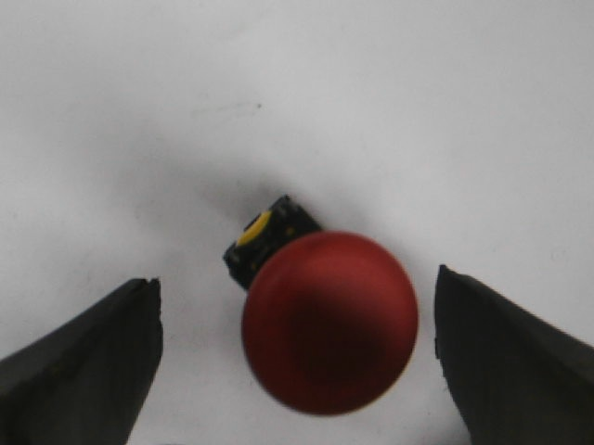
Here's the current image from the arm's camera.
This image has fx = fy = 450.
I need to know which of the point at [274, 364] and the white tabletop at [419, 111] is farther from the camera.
the white tabletop at [419, 111]
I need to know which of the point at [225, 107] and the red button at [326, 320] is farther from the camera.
the point at [225, 107]
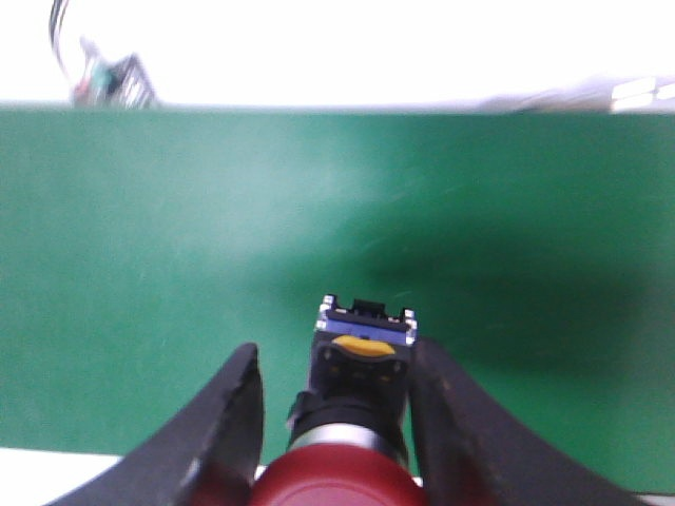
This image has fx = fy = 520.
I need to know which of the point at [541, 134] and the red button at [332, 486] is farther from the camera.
the point at [541, 134]
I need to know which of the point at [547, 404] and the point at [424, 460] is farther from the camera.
the point at [547, 404]
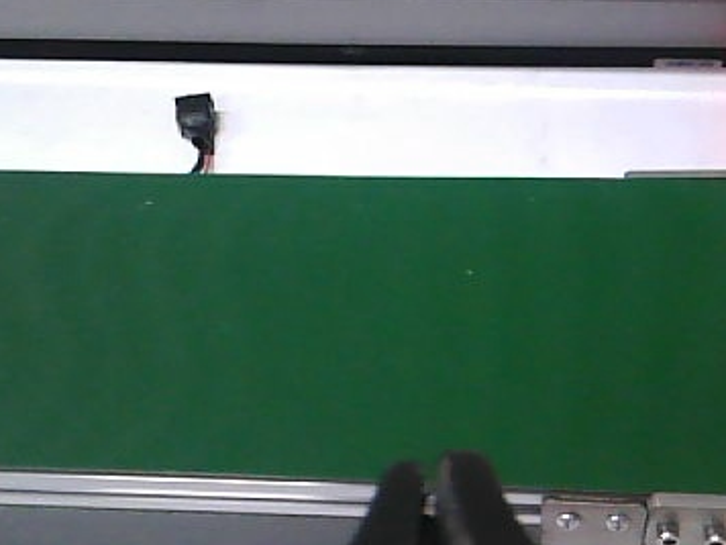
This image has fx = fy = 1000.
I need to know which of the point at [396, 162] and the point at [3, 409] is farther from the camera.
the point at [396, 162]
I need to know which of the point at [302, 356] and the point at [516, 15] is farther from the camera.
the point at [516, 15]
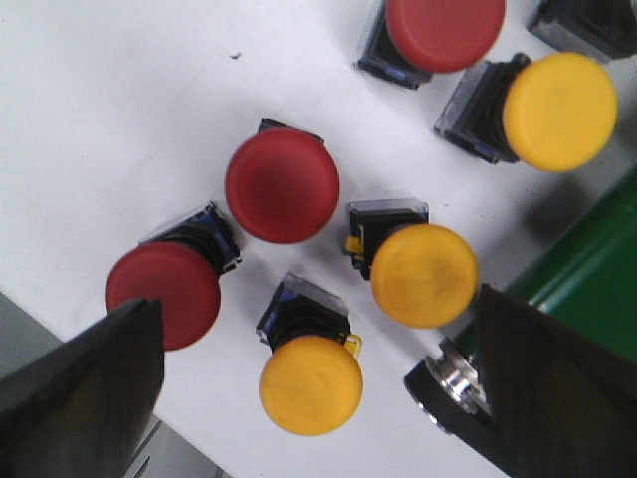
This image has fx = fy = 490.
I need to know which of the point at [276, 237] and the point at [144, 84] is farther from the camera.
the point at [144, 84]
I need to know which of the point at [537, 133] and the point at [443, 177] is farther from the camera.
the point at [443, 177]
